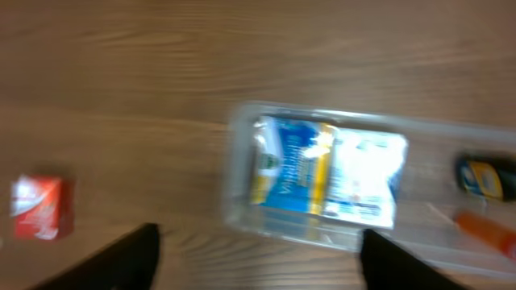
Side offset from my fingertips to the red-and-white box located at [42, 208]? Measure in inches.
Left: 12.4in
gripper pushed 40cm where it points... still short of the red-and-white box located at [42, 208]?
Nope
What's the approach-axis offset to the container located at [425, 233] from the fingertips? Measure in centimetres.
18.0cm
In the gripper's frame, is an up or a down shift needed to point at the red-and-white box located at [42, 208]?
Down
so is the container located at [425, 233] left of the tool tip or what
Nope
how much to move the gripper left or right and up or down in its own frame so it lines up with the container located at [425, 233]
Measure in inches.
Right: 8.4in; down: 6.9in
